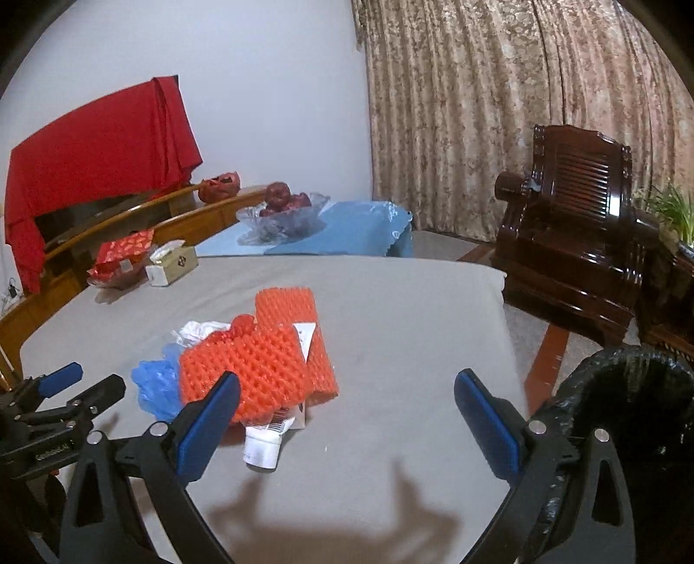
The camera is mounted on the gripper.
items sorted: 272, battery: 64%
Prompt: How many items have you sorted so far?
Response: I have sorted 272 items so far.

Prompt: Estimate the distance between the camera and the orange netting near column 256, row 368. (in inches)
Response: 7.2 inches

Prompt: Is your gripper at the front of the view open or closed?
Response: The gripper is open, with its fingers spread apart.

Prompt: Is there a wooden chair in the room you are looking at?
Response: Yes, there is a dark wooden chair in the room.

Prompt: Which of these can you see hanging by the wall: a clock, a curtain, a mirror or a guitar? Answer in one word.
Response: Curtain

